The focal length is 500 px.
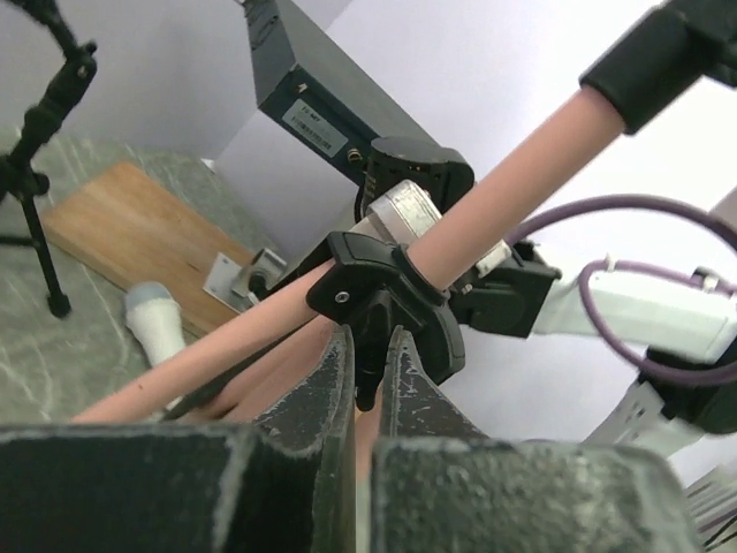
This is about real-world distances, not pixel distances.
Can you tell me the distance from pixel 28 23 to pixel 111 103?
16.2cm

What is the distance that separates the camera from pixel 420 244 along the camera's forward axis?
0.162m

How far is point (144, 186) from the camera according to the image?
67.9cm

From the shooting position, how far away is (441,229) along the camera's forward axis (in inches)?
6.32

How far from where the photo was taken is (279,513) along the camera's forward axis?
0.141 ft

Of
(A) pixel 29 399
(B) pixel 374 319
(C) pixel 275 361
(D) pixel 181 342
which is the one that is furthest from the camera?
(D) pixel 181 342

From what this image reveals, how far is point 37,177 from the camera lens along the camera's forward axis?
1.393 feet

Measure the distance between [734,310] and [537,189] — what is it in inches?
13.55

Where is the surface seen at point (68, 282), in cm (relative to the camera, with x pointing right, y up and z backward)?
(-28.5, -0.6, -49.0)

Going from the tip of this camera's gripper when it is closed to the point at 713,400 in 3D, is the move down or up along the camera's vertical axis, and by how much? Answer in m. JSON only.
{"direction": "down", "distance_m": 0.088}

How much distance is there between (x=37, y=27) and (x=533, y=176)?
577 mm

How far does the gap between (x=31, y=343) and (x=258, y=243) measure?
45.1 centimetres

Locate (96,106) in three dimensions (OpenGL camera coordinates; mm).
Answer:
(-348, 218, -657)

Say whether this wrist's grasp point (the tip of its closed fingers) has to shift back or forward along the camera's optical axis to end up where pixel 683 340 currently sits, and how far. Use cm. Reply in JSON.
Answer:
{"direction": "forward", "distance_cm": 23.8}

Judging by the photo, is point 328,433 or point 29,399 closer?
point 328,433

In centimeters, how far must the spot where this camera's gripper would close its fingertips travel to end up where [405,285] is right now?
1.9

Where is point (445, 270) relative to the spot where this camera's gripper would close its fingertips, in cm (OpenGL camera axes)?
(2.2, 2.0, -1.1)

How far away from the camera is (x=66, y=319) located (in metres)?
0.460

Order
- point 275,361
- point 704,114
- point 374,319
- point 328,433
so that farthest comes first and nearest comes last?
point 704,114 > point 275,361 > point 374,319 > point 328,433

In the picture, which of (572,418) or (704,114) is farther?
(572,418)

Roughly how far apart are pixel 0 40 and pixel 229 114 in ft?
1.283

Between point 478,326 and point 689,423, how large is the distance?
24.4cm

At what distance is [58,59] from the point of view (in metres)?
0.564

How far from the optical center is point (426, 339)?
0.157 metres

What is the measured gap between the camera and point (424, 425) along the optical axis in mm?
77

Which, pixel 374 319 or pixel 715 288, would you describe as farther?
pixel 715 288

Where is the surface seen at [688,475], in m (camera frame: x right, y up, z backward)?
(0.529, -0.329, -0.780)
